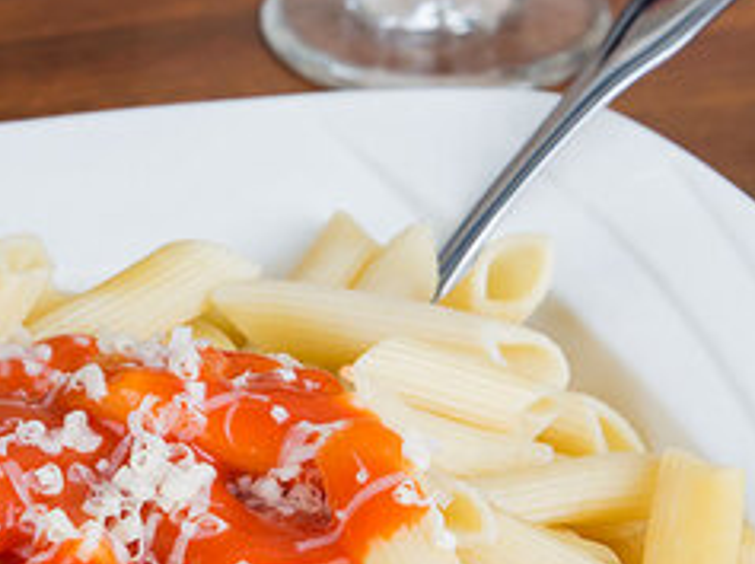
Query: What is the distance between the fork handle at (641, 43) and the single penne tube at (358, 323), measured point to point, in mm?
Result: 104
Query: Please compare the fork handle and pixel (218, 533) and say which is nearer to the camera.
Result: pixel (218, 533)
Query: Depth estimate for the single penne tube at (358, 323), please. I need it in mm.
Result: 637
Query: need distance pixel (326, 262) to the red sauce on pasta at (135, 479)
I need it in mm.
Result: 97
Query: need distance pixel (218, 533) to pixel (135, 380)
I need it in mm.
Result: 28
